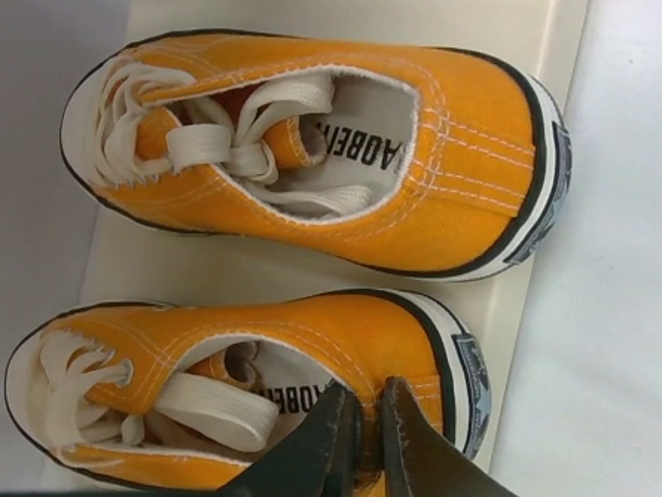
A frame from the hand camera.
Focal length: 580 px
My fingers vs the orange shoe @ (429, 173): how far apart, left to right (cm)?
1.2 centimetres to the right
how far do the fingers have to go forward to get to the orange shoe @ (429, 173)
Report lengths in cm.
Approx. 1.7 centimetres
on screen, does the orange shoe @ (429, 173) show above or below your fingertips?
Above
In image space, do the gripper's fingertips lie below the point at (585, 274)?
Yes
